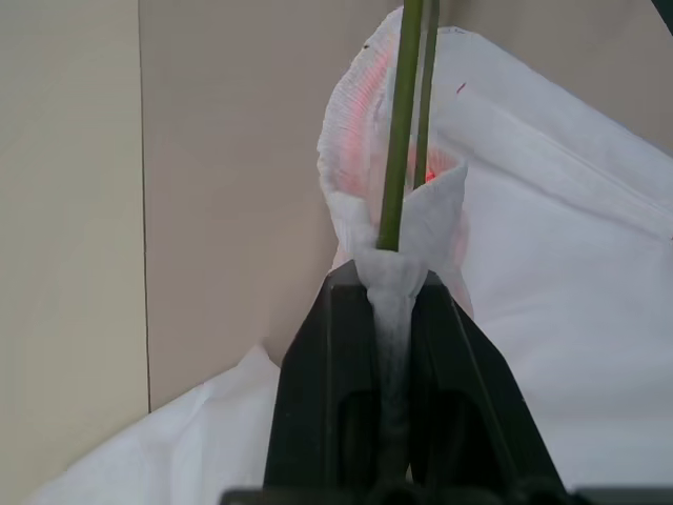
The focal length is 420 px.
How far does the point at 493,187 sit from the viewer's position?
0.782ft

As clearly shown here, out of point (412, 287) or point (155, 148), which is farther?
point (155, 148)

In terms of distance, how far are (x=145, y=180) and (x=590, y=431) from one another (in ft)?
1.082

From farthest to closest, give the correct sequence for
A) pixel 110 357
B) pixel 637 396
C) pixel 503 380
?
pixel 110 357 → pixel 637 396 → pixel 503 380

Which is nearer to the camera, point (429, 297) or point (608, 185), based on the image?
point (429, 297)

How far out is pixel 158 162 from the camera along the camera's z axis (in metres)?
0.323

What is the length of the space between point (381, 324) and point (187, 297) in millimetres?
231

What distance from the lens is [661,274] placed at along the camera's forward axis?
8.06 inches

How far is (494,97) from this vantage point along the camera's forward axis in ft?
0.830

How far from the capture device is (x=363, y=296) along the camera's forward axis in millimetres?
69

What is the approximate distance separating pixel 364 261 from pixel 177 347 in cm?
23.0

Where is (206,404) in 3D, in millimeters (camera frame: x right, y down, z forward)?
(-75, 88, 238)

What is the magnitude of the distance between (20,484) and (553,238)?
371 mm

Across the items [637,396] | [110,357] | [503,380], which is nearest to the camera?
[503,380]

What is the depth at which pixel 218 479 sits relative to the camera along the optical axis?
224mm

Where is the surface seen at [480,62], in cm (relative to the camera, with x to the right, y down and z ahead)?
(9.1, -12.1, 26.0)

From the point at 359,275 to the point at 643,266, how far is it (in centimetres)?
20.4

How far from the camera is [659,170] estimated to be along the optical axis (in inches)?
8.44

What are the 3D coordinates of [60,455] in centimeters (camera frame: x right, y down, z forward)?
(-18.2, 13.4, 27.1)

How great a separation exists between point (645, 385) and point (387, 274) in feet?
0.640

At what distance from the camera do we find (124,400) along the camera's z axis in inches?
10.54

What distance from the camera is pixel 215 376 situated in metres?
0.255

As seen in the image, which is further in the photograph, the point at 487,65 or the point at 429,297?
the point at 487,65
